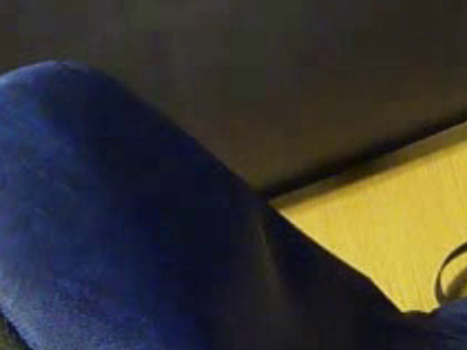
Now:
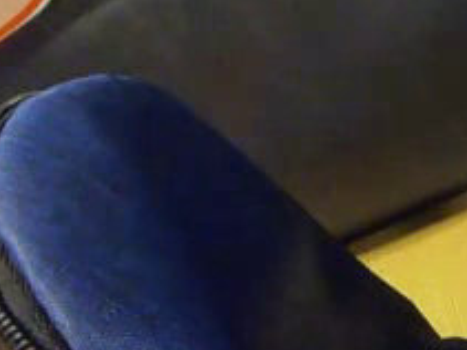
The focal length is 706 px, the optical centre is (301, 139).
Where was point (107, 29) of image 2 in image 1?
out of view
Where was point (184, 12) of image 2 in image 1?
out of view
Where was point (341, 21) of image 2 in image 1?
out of view
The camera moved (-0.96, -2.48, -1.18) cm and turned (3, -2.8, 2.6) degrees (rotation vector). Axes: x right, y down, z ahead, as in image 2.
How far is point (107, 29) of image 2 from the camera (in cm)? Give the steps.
Match in image 1: out of view, so can't triangulate
Depth by eye ≈ 43.3 cm
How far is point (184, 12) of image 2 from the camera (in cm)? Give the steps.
Match in image 1: out of view, so can't triangulate
Depth by eye ≈ 43.3 cm
